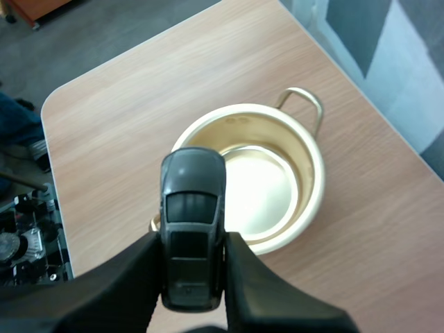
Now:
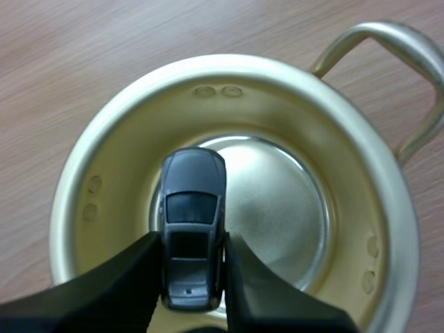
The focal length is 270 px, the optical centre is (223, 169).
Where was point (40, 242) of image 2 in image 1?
[129, 223]
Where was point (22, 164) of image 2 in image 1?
[115, 179]
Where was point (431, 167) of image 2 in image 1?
[344, 152]
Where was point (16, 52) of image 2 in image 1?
[110, 119]
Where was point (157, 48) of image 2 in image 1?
[196, 110]
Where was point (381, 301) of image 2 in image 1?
[315, 187]
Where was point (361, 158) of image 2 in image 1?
[299, 136]
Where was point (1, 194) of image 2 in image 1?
[101, 199]
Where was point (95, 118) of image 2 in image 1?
[181, 135]
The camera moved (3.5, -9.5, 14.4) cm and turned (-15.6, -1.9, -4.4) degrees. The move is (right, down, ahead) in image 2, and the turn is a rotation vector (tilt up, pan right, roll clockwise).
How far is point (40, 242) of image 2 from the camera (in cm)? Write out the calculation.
Same point in image 1: (129, 223)
Lens distortion: small
With the camera's turn undone = (129, 223) rotated by (15.6, 1.9, 4.4) degrees = (139, 142)
Parallax in y = 142 - 242 = -100 px
Pixels from centre = 142 - 169 = -27 px
Depth = (focal length * move down - pixels from centre * move ahead) / parallax = (270 * (-9.5) - (-27) * 14.4) / (-100) = (-2565 - (-388.8)) / (-100) = -2176.2 / (-100) = 21.8 cm
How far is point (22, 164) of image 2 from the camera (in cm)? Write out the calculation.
Same point in image 1: (115, 179)
Lens distortion: small
With the camera's turn undone = (115, 179) rotated by (15.6, 1.9, 4.4) degrees = (124, 96)
Parallax in x = 124 - 22 = 102 px
Pixels from centre = 124 - 223 = -99 px
Depth = (focal length * move right - pixels from centre * move ahead) / parallax = (270 * 3.5 - (-99) * 14.4) / 102 = (945 - (-1425.6)) / 102 = 2370.6 / 102 = 23.2 cm
